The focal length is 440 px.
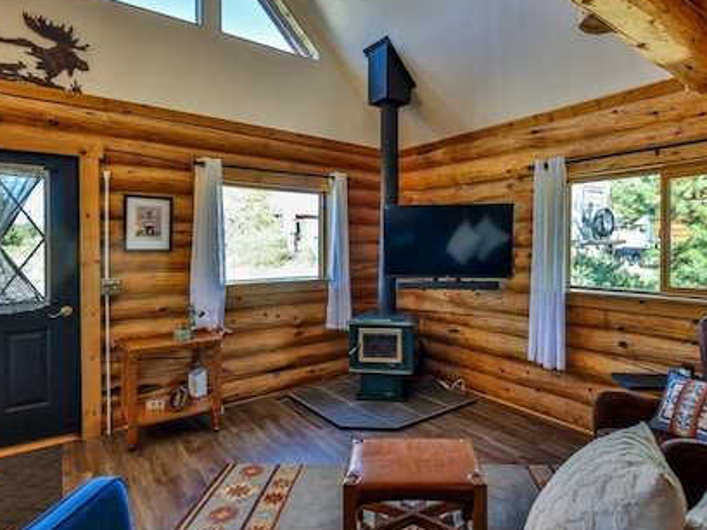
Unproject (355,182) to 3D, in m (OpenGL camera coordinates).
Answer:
(0.05, 0.93, -5.00)

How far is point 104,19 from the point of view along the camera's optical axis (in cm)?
361

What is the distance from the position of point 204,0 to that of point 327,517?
13.8 ft

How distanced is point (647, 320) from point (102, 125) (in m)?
4.37

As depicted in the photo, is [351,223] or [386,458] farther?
[351,223]

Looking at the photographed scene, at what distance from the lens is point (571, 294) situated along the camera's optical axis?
11.5ft

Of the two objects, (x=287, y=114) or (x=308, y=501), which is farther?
(x=287, y=114)

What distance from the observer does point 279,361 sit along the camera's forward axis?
4.50m

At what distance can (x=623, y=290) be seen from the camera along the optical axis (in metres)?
3.21

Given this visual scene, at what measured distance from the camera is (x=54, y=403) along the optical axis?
3.47 metres

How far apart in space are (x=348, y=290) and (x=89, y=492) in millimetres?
3349

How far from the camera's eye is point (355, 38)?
14.3 feet

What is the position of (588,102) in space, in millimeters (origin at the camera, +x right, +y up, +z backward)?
(1842, 1265, -3303)

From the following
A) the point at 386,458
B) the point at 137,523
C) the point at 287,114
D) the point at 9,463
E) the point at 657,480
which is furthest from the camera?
the point at 287,114

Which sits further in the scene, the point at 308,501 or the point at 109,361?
the point at 109,361

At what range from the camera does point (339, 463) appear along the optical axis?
9.84ft

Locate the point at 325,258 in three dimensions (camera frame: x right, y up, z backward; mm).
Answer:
(-273, 73, -4839)

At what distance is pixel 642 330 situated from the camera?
304 cm

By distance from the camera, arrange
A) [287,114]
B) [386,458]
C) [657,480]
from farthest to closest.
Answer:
[287,114] → [386,458] → [657,480]

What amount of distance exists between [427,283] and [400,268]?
30cm

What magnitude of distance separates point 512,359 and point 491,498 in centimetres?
169

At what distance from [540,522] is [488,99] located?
3637 mm

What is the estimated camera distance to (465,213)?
3.94 m
